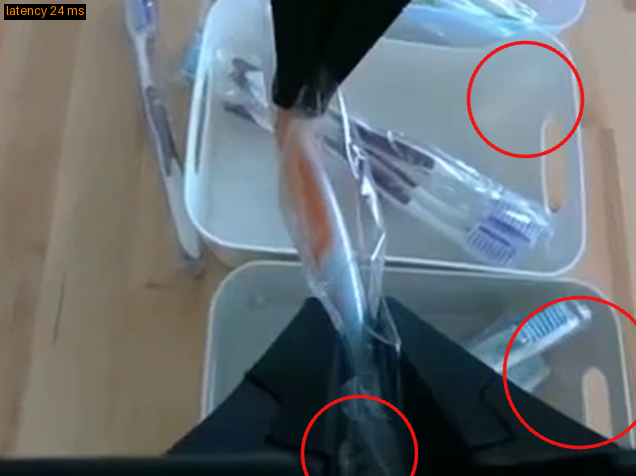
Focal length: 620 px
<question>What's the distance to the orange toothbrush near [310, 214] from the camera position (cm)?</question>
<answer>11.9</answer>
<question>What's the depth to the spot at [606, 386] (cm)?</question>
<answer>30.5</answer>
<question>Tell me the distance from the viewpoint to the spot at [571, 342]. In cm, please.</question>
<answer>31.9</answer>
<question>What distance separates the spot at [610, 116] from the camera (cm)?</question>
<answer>42.5</answer>
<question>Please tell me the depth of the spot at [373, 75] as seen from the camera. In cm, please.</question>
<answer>36.7</answer>
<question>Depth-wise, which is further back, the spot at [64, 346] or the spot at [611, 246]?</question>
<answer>spot at [611, 246]</answer>
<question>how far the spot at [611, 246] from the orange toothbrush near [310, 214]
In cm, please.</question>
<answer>33.9</answer>
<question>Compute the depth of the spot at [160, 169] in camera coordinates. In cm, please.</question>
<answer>36.6</answer>
